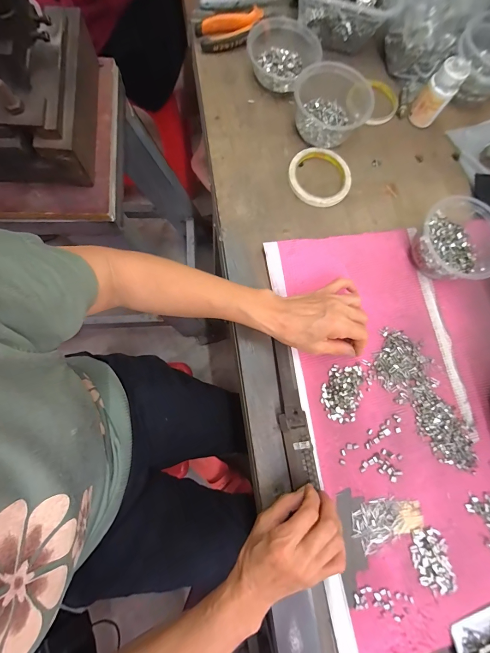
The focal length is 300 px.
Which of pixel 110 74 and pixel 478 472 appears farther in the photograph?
pixel 110 74

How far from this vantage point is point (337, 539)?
0.308 m

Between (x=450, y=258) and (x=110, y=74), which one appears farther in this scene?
(x=110, y=74)

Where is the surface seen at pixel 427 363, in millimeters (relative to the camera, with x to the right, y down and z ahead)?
(252, 51, 411)

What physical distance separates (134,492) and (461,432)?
18.70 inches

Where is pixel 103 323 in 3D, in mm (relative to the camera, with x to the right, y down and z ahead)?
(-437, -11, 918)

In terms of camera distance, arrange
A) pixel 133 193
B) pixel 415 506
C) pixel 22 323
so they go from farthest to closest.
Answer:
pixel 133 193 > pixel 415 506 > pixel 22 323

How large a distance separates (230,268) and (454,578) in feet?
1.563

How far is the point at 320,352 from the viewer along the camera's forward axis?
357 mm

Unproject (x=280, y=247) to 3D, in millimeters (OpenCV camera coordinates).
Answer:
(51, -113, 424)

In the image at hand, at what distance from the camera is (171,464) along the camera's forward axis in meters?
0.575

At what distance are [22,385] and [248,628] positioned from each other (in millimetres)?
317

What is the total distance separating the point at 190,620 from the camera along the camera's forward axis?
0.304 m

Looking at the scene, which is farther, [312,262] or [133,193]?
[133,193]

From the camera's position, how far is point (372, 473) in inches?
14.76

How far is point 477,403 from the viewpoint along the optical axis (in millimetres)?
407

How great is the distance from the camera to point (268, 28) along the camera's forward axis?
475 millimetres

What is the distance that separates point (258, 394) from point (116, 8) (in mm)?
840

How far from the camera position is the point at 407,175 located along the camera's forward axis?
48.6 centimetres

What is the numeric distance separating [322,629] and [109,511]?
0.298 metres

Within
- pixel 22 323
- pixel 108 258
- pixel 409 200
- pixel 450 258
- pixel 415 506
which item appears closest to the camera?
pixel 22 323

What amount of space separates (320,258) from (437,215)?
176 millimetres

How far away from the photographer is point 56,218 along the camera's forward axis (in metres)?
0.460
